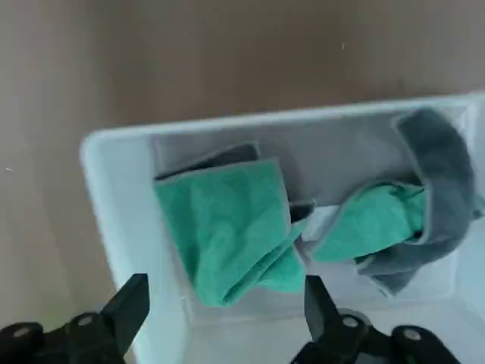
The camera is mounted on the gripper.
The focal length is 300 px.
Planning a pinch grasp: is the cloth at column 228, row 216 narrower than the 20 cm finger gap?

Yep

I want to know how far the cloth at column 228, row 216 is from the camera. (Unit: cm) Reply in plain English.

Along the camera's viewing axis, the cloth at column 228, row 216 is 24.9 cm out.

